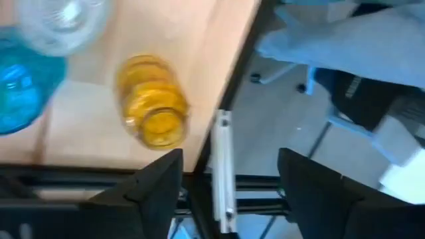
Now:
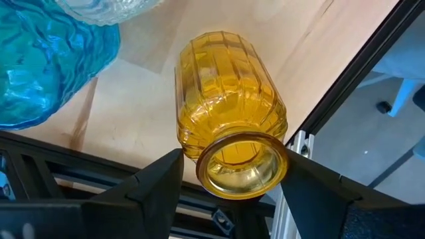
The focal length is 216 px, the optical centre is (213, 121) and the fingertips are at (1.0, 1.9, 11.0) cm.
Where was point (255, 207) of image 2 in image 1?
[203, 178]
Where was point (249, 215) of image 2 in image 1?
[200, 186]
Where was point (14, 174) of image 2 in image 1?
out of view
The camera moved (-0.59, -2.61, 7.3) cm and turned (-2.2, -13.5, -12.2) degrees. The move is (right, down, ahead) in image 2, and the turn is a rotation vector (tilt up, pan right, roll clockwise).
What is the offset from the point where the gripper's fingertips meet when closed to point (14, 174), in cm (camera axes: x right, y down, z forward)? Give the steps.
Same point in image 1: out of view, so can't triangulate
Depth ≈ 16.5 cm
Right of the camera ≈ -15.4 cm
Down from the camera ≈ 4.1 cm
Offset = (right, down, depth) − fingertips = (-15.4, 4.1, 16.5) − (1.0, 1.9, 11.0) = (-16.4, 2.2, 5.5) cm
Is that point where the fingertips would close? no
